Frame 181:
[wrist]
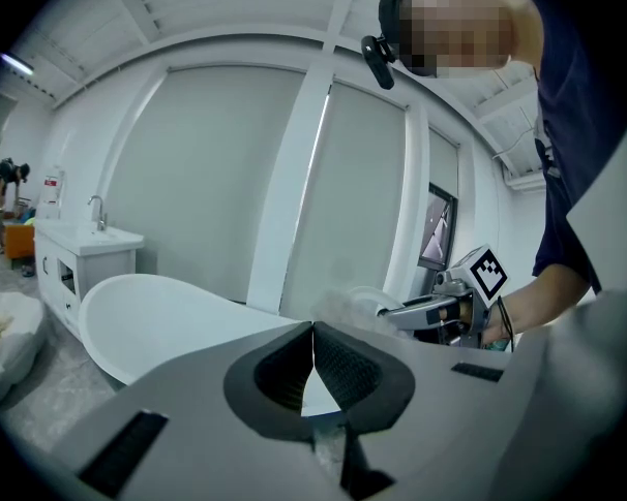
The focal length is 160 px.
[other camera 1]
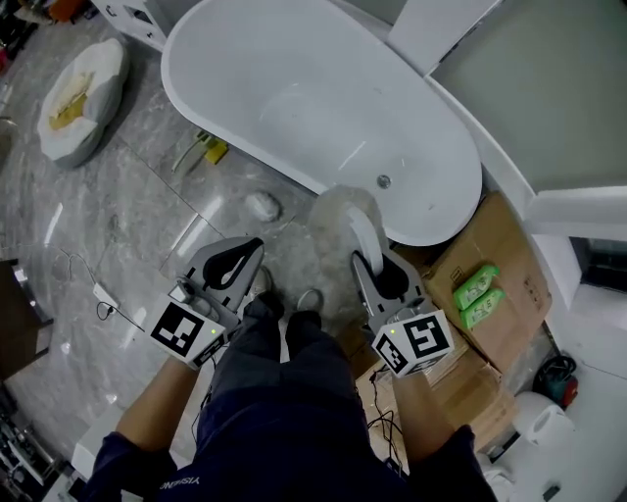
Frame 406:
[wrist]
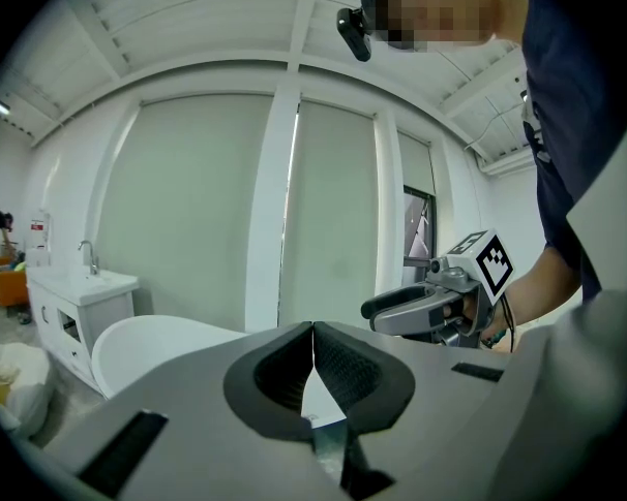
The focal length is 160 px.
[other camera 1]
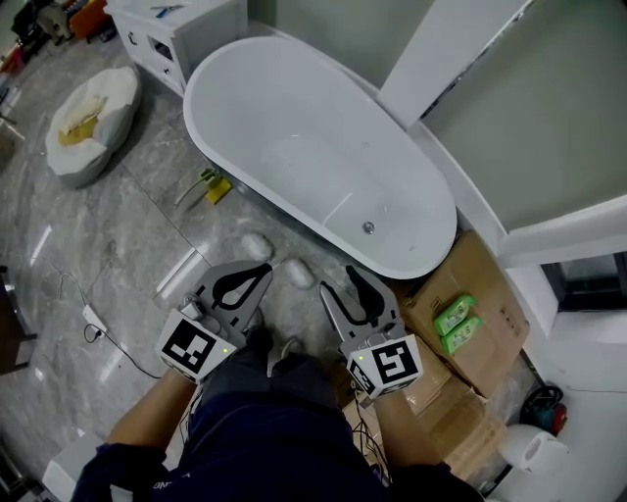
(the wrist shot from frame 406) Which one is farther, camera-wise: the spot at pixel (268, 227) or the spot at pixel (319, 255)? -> the spot at pixel (319, 255)
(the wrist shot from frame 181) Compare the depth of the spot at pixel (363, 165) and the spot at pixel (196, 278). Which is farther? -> the spot at pixel (363, 165)
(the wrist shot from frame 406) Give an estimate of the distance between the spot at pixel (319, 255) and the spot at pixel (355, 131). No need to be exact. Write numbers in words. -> forty-seven inches
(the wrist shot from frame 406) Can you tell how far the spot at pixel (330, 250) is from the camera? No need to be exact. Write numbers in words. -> forty-six inches
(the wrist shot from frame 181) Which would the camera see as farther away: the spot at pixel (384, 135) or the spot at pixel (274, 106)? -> the spot at pixel (384, 135)
